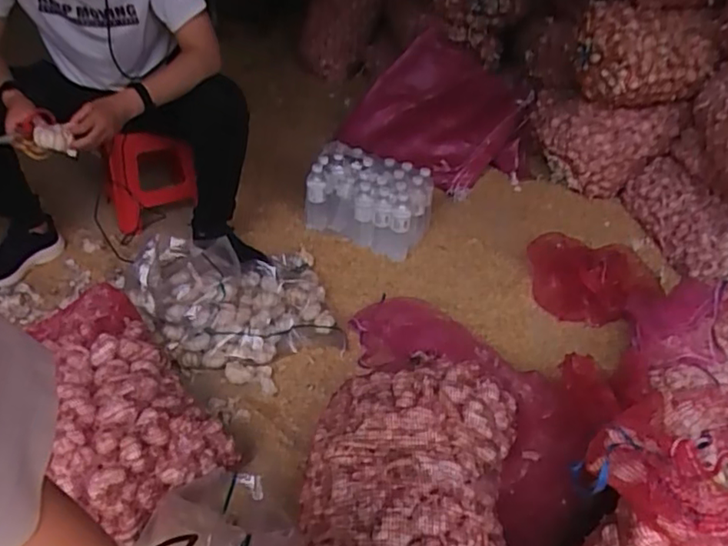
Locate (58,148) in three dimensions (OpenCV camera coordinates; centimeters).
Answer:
(-69.5, -28.2, 138.9)

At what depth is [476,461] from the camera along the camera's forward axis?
0.98 m

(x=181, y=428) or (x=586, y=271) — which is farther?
(x=586, y=271)

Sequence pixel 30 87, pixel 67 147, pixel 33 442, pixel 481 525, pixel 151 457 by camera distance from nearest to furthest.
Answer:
1. pixel 33 442
2. pixel 481 525
3. pixel 151 457
4. pixel 67 147
5. pixel 30 87

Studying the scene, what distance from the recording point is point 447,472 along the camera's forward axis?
91.1cm

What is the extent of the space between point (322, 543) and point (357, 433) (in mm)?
177

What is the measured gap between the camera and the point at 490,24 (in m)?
2.38

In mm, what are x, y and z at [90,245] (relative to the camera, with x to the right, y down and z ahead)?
(-854, -85, 1899)

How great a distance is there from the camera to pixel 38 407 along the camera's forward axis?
372mm

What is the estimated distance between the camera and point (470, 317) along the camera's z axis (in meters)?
1.61

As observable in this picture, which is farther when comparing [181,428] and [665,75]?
[665,75]

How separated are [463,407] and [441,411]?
4.5 cm

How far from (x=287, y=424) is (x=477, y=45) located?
1.64 m

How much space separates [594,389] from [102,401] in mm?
904

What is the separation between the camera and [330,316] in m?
1.56

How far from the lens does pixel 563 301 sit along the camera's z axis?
167.3 centimetres

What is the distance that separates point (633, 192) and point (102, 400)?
5.275 ft

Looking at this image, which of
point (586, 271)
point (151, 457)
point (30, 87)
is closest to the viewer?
point (151, 457)

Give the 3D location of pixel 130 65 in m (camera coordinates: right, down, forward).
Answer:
(-0.656, -0.581, 1.715)

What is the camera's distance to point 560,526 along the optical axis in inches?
40.17

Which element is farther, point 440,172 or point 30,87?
point 440,172

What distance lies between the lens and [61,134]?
1377 mm

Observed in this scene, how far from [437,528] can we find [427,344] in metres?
0.61
